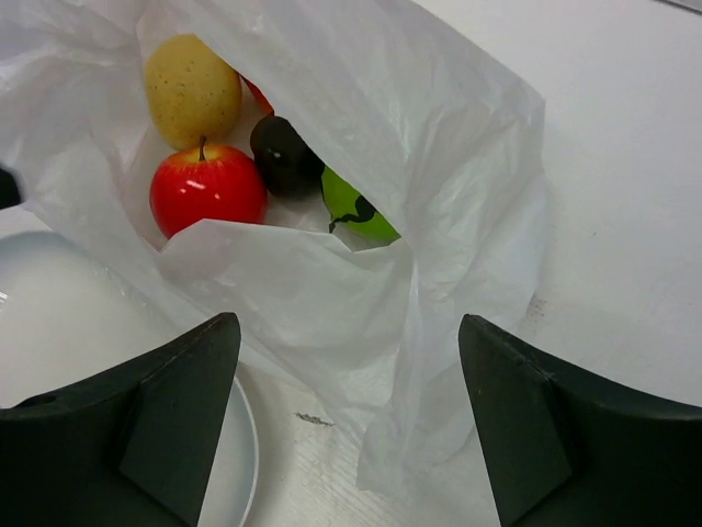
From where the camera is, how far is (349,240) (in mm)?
316

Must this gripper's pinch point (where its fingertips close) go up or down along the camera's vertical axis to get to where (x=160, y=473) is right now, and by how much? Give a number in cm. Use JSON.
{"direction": "down", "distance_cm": 2.3}

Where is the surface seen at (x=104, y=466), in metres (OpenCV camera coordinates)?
(-0.039, 0.033, 0.068)

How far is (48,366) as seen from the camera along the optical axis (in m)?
0.328

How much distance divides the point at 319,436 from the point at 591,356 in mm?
183

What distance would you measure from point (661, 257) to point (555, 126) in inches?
4.52

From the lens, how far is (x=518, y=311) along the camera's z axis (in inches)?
10.93

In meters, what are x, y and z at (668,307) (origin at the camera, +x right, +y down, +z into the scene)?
(0.202, 0.029, 0.269)

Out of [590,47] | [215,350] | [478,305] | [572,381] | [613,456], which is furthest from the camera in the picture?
[590,47]

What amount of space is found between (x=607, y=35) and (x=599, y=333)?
225mm

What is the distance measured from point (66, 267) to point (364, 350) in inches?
9.84

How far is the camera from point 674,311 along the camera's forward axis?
0.877 feet

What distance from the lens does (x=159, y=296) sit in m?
0.314

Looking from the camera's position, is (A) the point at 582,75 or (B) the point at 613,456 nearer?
(B) the point at 613,456

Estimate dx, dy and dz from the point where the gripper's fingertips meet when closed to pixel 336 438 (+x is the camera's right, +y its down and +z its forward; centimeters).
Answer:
(-0.7, 9.6, 13.7)

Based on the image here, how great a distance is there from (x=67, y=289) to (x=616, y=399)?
1.248ft

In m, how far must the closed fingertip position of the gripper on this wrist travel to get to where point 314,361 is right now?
0.162

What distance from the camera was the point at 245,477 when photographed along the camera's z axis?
0.274 m

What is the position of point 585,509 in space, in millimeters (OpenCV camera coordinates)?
(39, 41, 70)

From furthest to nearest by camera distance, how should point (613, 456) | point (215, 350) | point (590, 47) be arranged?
point (590, 47)
point (215, 350)
point (613, 456)

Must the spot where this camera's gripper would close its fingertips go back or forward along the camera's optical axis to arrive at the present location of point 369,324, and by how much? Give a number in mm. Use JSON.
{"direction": "forward", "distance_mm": 152}

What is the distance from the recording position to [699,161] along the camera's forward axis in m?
0.287

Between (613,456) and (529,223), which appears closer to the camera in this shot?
(613,456)

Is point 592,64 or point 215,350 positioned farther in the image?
point 592,64

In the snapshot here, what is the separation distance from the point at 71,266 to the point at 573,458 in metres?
0.377

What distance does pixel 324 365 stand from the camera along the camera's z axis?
0.983 ft

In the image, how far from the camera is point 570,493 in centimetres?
7.3
